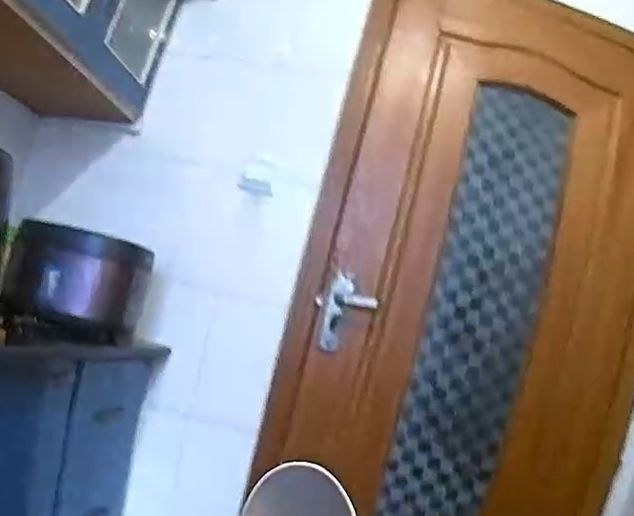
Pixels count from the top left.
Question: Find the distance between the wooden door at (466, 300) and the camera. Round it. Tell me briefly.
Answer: Estimated at 1.3 meters.

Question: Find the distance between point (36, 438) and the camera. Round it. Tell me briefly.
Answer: Estimated at 0.8 meters.

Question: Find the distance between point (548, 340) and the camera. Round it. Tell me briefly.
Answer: Estimated at 1.3 meters.

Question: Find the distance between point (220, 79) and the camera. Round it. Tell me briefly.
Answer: Estimated at 1.5 meters.

